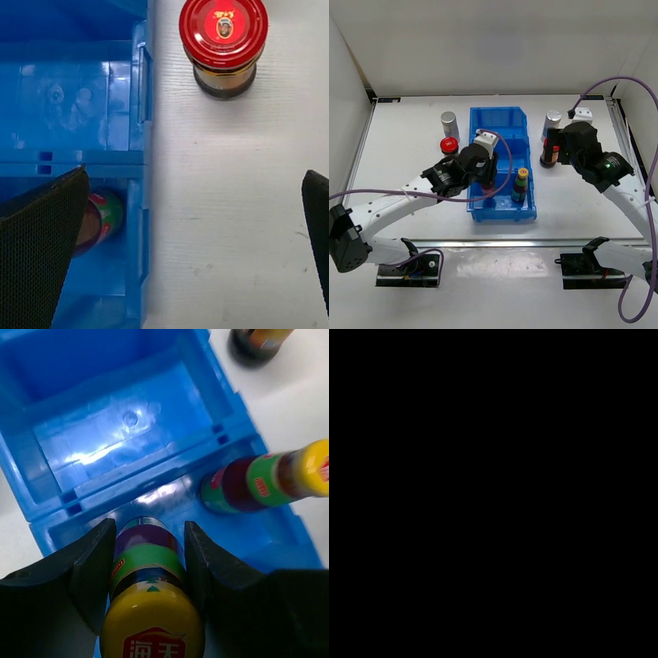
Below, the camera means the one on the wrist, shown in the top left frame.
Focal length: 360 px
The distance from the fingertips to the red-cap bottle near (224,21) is 0.152 metres.
